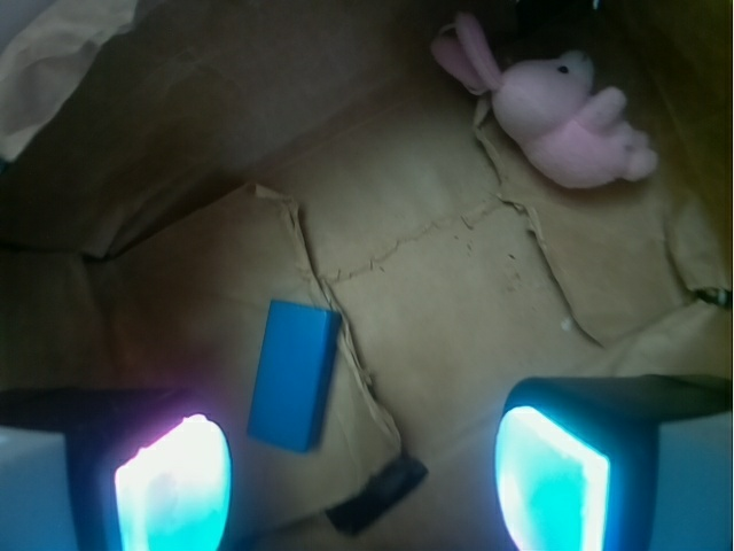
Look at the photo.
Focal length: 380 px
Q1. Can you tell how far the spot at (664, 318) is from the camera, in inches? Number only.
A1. 6.4

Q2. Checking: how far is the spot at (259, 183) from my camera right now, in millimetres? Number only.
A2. 191

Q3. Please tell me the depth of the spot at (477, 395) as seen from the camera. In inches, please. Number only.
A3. 6.9

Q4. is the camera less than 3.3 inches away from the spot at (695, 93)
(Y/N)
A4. N

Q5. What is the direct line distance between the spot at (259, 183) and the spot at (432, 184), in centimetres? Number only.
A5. 8.6

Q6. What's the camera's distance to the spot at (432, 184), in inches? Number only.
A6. 7.1

